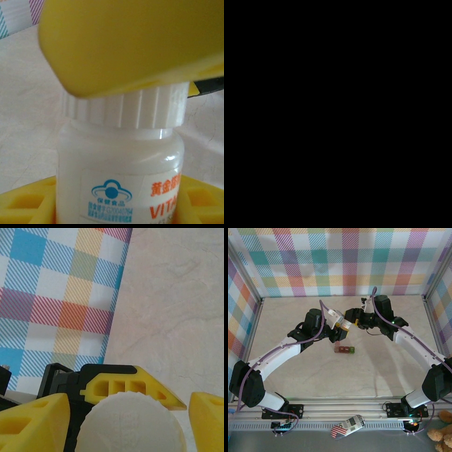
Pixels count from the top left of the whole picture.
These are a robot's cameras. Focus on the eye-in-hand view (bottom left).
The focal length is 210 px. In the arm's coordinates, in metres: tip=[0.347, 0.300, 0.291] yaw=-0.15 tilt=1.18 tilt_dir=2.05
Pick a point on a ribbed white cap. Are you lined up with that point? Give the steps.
Ribbed white cap: at (130, 425)
Going straight down, the gripper lands at: (128, 403)
Offset right in the image ≈ 0.000 m
Offset up in the image ≈ -0.008 m
Image right, in the arm's axes = (cos(yaw), sin(yaw)) = (cos(-0.15), sin(-0.15)) = (0.989, -0.149)
Image up, in the arm's axes = (-sin(yaw), cos(yaw)) = (0.149, 0.989)
Move = offset right × image right + offset up × image up = 0.000 × (0.989, -0.149) + (-0.008) × (0.149, 0.989) = (-0.001, -0.008) m
New position = tip + move = (0.347, 0.300) + (-0.001, -0.008) = (0.346, 0.292) m
Length of the move = √((-0.001)² + (-0.008)²) = 0.008 m
Lined up (within 0.02 m)? 0.008 < 0.02, so yes
